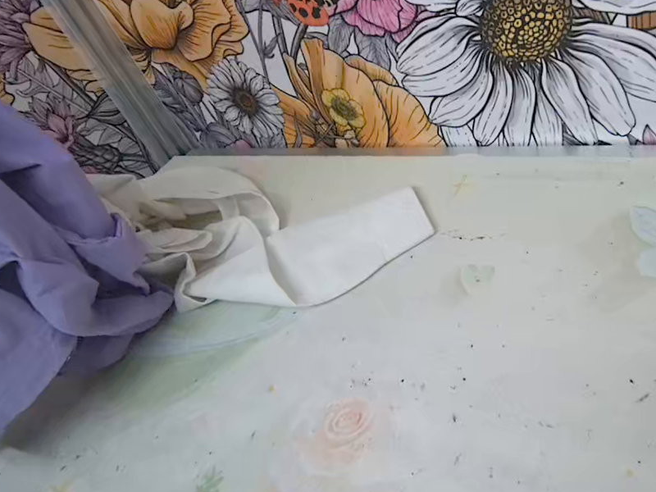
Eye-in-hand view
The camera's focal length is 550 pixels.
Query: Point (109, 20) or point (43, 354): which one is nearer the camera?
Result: Point (43, 354)
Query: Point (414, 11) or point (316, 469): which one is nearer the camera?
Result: Point (316, 469)
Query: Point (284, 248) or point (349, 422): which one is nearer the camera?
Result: Point (349, 422)
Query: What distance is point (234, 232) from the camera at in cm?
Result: About 66.3 centimeters
